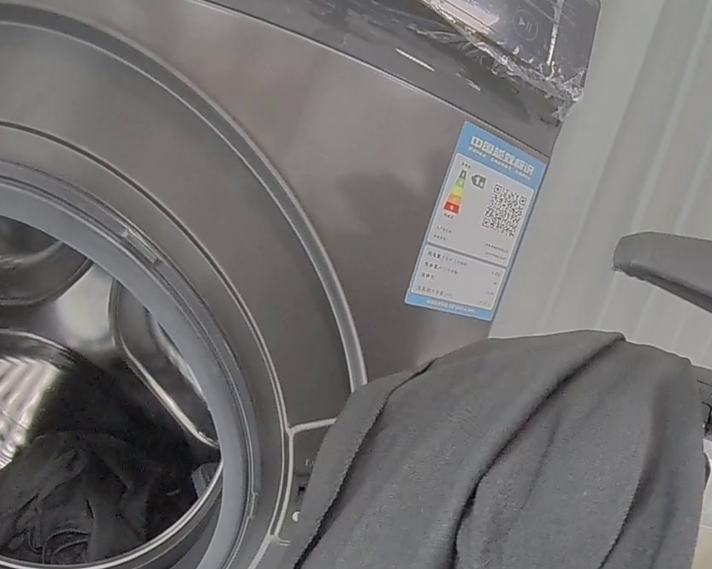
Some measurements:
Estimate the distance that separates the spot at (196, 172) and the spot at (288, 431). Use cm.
approx. 15 cm
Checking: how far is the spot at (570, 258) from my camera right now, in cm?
approx. 84 cm
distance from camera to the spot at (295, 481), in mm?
approx. 276 mm
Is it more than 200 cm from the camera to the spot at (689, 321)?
no
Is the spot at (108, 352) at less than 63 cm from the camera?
yes
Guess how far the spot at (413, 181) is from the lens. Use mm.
approx. 242 mm
